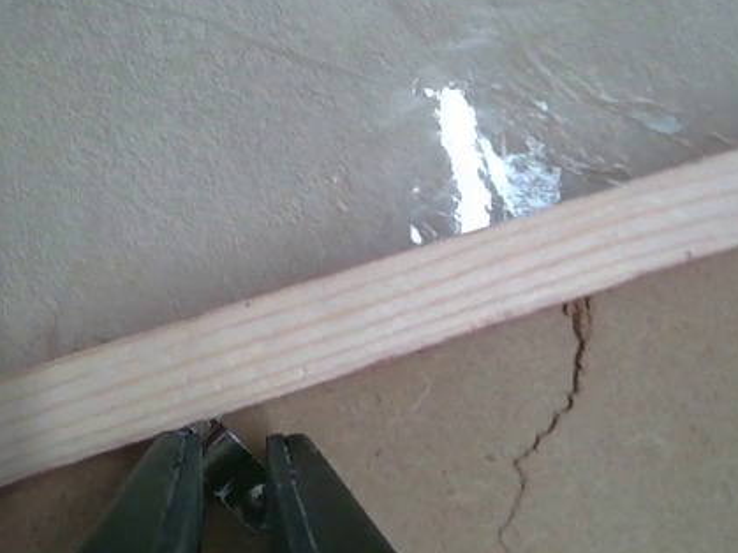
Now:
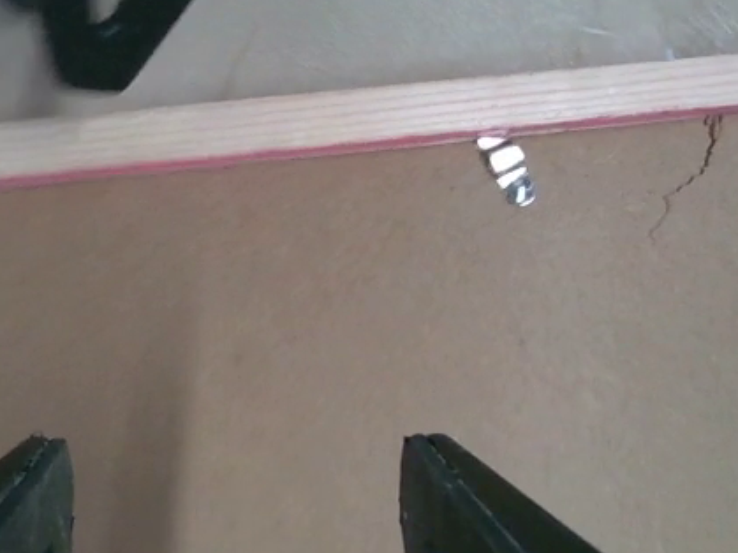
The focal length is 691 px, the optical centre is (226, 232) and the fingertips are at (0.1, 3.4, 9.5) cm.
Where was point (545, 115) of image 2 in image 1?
[281, 379]
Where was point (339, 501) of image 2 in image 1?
out of view
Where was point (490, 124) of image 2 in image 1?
[187, 416]
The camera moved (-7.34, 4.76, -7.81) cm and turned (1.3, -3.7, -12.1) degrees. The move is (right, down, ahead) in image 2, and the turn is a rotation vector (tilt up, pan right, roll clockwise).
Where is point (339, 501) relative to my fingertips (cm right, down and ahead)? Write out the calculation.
Same point in image 1: out of view, so can't triangulate
Depth ≈ 16.0 cm
Right of the camera = (x − centre x) × depth ÷ focal length = (339 − 226) × 16.0 ÷ 691 = 2.6 cm
Down from the camera = (y − centre y) × depth ÷ focal length = (501 − 232) × 16.0 ÷ 691 = 6.2 cm
From the fingertips = (right, down, depth) − fingertips = (2.6, 6.2, 16.0) − (0.1, 3.4, 9.5) = (2.5, 2.8, 6.5) cm
Would closing now pinch that exact spot? no
